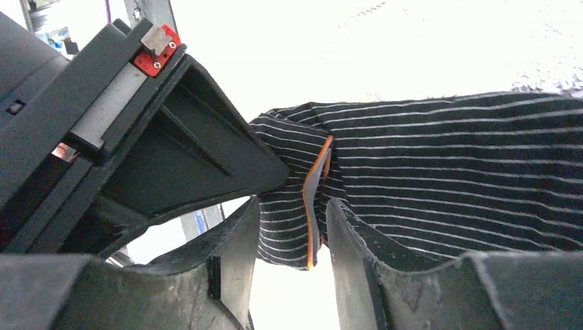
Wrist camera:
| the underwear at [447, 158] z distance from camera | 12.6 centimetres |
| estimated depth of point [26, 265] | 3.4 centimetres |
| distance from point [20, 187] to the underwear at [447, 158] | 14.4 centimetres |
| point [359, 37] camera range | 15.5 centimetres |
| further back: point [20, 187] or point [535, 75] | Point [535, 75] |
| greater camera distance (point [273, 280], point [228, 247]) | Point [273, 280] |
